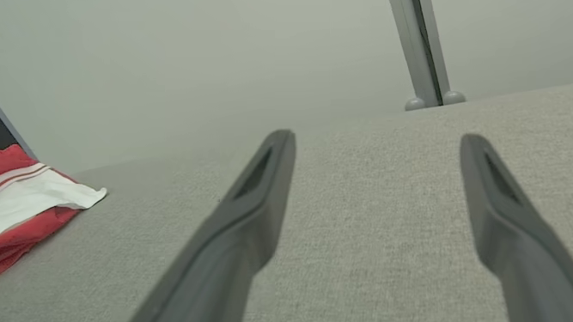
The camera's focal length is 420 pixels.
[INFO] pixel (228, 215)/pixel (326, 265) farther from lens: Pixel (326, 265).
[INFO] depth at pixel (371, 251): 277 millimetres.
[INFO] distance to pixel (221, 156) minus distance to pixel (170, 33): -303 millimetres.
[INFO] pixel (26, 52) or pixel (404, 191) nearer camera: Pixel (404, 191).
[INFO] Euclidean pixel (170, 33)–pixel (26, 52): 368 millimetres.
